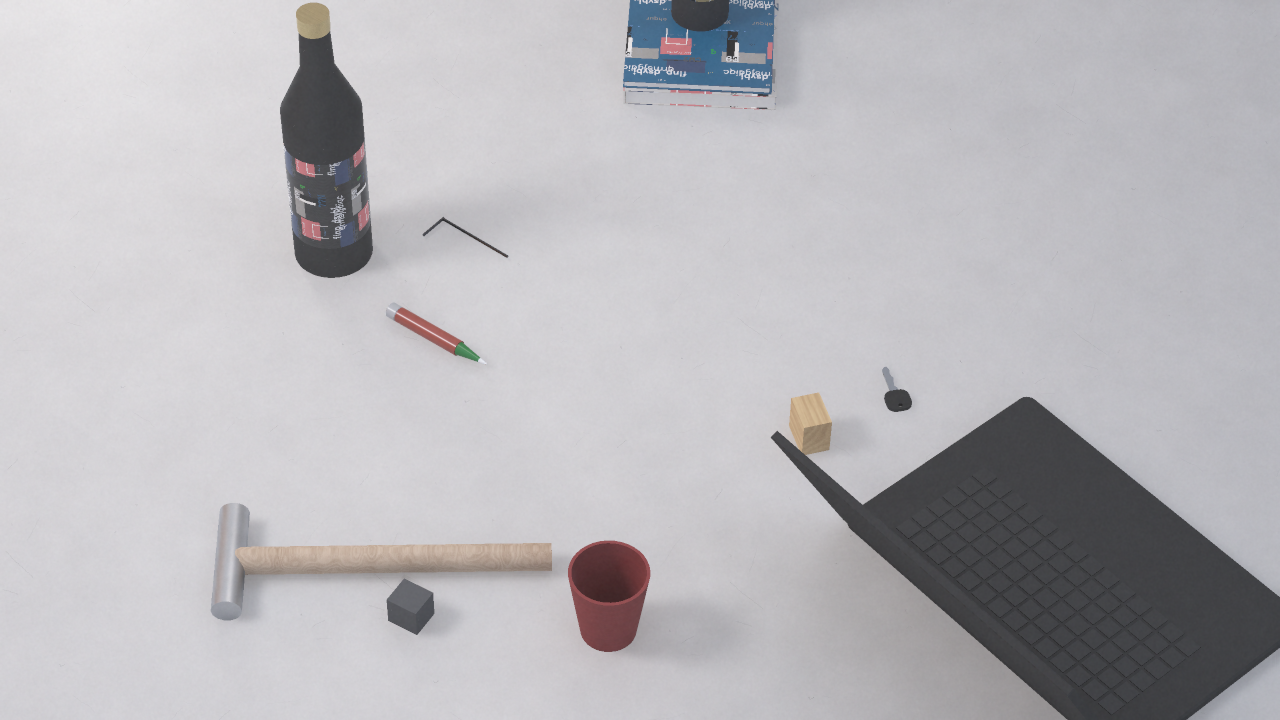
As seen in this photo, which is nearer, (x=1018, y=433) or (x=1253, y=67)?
(x=1018, y=433)

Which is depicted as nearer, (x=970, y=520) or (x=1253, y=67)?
(x=970, y=520)

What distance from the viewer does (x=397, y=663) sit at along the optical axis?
247.9cm

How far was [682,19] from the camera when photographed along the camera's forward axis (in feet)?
9.817

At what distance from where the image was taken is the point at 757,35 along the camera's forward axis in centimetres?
299.3

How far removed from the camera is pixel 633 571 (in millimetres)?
2480

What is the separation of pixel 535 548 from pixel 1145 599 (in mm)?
534

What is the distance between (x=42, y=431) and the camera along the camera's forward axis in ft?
8.694

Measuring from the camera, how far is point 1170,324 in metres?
2.763

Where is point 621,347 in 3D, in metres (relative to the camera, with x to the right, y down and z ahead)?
(-0.017, -0.012, 2.731)

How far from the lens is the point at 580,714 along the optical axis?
2446mm

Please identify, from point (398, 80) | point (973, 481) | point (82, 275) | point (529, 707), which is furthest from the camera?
point (398, 80)

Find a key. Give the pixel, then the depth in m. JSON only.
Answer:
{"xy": [895, 395], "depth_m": 2.691}

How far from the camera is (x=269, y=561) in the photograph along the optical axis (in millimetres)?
2523

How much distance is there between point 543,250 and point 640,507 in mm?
336

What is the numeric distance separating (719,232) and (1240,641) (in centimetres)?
66.8

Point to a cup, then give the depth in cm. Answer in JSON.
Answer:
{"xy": [608, 593], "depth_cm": 250.9}

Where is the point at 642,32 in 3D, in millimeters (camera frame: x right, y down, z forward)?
(3, -339, 2993)

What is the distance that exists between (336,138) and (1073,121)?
0.780 meters
